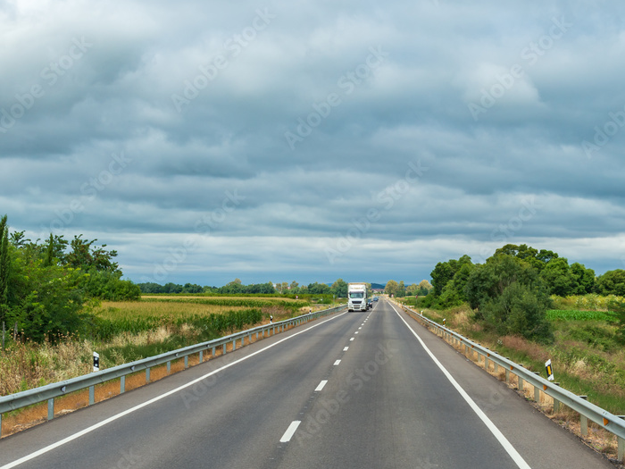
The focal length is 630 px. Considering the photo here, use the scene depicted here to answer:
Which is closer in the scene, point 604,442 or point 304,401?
point 604,442

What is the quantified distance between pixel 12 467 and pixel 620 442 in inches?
318

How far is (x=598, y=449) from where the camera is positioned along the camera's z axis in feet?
31.3

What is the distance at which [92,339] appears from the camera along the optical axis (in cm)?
2903

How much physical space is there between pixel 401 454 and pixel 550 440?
277 cm

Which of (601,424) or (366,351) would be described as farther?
(366,351)

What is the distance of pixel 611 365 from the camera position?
28.8 meters

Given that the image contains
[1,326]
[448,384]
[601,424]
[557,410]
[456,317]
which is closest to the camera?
[601,424]

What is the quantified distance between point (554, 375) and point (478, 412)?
16.9ft

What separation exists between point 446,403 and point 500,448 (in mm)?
4292

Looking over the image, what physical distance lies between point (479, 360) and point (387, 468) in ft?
56.9

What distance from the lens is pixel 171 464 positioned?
7.93 metres

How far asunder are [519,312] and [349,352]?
1575 cm

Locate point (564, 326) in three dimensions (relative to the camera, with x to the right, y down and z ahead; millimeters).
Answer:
(22920, 8407, 58763)

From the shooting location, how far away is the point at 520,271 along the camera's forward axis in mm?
55308

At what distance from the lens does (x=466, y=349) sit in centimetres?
2853

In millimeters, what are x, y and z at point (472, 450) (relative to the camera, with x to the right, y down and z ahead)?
(2264, 3068, 9050)

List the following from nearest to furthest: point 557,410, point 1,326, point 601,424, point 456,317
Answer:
1. point 601,424
2. point 557,410
3. point 1,326
4. point 456,317

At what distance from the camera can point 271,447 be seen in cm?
901

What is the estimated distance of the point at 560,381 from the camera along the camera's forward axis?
15218 millimetres

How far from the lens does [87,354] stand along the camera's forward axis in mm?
19790

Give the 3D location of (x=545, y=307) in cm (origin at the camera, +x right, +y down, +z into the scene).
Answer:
(1460, 461, 4038)

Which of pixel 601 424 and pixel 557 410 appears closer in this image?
pixel 601 424
